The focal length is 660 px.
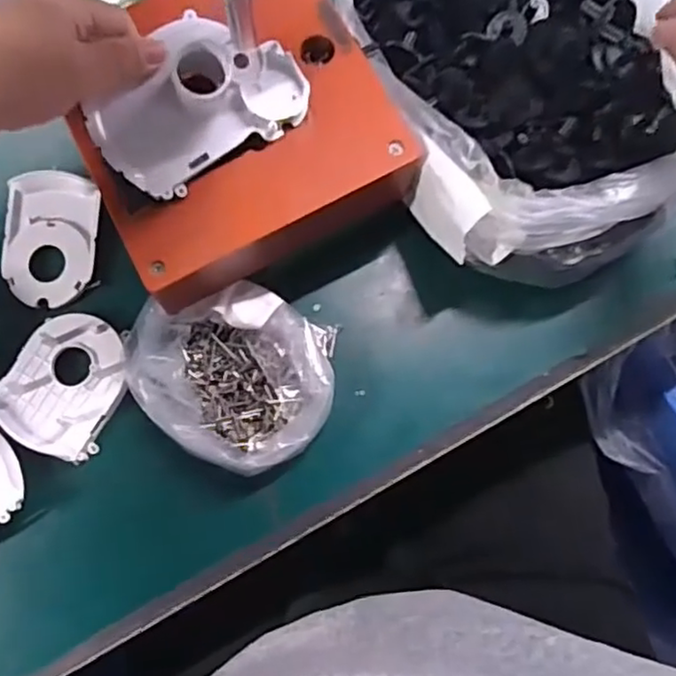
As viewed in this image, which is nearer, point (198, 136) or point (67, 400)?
point (198, 136)

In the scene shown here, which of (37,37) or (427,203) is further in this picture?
(427,203)

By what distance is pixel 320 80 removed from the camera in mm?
345

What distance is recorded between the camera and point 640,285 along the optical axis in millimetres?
408

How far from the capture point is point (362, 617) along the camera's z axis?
0.383m

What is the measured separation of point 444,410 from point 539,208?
11.7 centimetres

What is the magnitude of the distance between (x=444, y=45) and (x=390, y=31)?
33mm

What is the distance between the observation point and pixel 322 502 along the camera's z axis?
0.370m

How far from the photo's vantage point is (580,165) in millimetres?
355

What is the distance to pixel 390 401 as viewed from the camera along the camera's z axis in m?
0.382

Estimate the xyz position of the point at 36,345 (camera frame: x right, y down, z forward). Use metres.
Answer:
(-0.177, 0.005, 0.363)

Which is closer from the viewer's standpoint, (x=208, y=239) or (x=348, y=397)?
(x=208, y=239)

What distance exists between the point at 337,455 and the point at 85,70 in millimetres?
233

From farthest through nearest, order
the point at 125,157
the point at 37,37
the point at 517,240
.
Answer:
the point at 517,240
the point at 125,157
the point at 37,37

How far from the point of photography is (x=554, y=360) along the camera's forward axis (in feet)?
1.273

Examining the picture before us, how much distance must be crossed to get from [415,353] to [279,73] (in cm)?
16.8

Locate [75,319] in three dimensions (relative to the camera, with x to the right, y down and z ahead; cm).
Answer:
(-15.7, -1.0, 37.3)

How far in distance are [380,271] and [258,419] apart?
11.4 centimetres

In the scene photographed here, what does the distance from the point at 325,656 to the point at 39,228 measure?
11.96 inches

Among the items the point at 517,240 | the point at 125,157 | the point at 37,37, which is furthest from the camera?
the point at 517,240

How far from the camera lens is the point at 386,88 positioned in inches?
13.65

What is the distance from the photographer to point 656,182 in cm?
34.0

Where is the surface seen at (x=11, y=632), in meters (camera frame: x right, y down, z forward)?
(-0.194, 0.175, 0.354)
